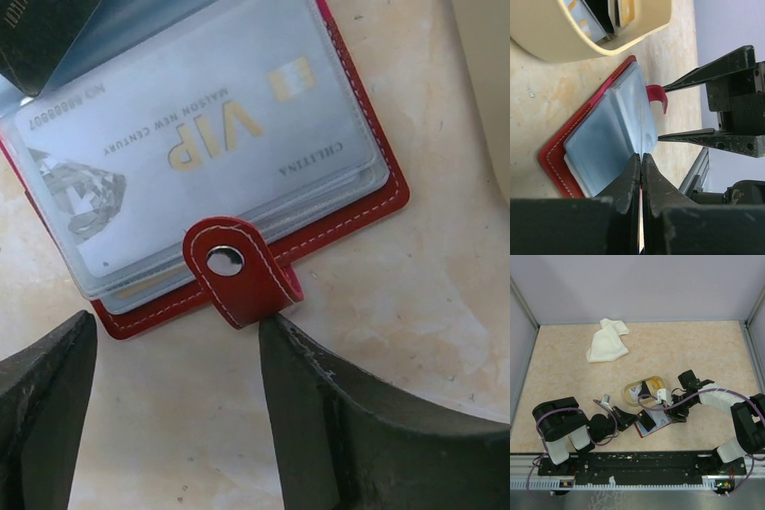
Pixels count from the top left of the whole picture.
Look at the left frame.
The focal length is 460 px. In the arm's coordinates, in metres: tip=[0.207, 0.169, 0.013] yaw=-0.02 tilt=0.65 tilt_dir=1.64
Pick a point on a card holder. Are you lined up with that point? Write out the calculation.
Card holder: at (350, 221)
Where the gripper would land if lowered vertically: (177, 321)
Error right in the picture ≈ 0.051 m
Error up in the picture ≈ 0.034 m
Picture right, in the arm's axes = (cos(yaw), sin(yaw)) = (cos(-0.02), sin(-0.02)) = (1.000, -0.020)
Picture up, in the arm's axes = (-sin(yaw), cos(yaw)) = (0.020, 1.000)
Move = error right × picture right + error up × picture up = 0.051 × (1.000, -0.020) + 0.034 × (0.020, 1.000) = (0.052, 0.033) m
Target = tip + move = (0.207, 0.169) + (0.052, 0.033) = (0.259, 0.202) m
Distance to move = √(0.052² + 0.033²) = 0.062 m
Lined up (within 0.02 m)? 0.062 ≥ 0.02, so no
